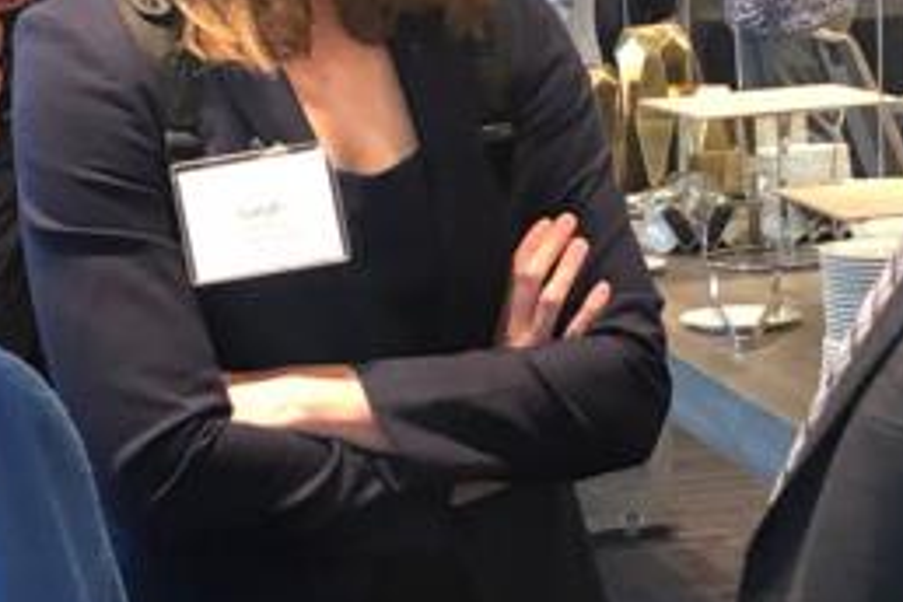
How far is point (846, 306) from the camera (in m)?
2.070
